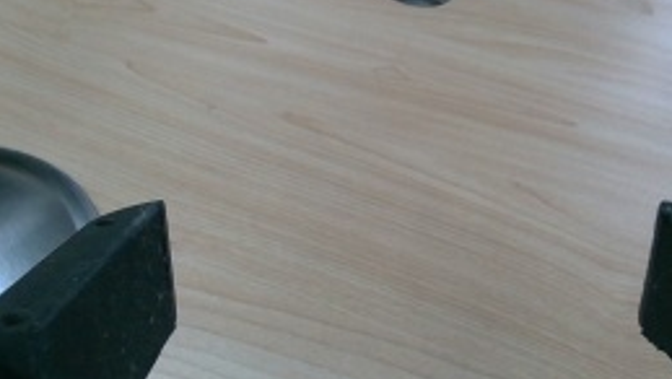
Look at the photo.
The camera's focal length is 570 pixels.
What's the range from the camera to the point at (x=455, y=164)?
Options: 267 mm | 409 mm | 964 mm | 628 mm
267 mm
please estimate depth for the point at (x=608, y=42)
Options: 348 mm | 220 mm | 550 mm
348 mm
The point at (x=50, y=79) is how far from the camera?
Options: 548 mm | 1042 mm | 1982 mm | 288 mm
288 mm
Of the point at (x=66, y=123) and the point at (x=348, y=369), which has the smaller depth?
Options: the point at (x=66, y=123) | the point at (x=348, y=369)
the point at (x=348, y=369)
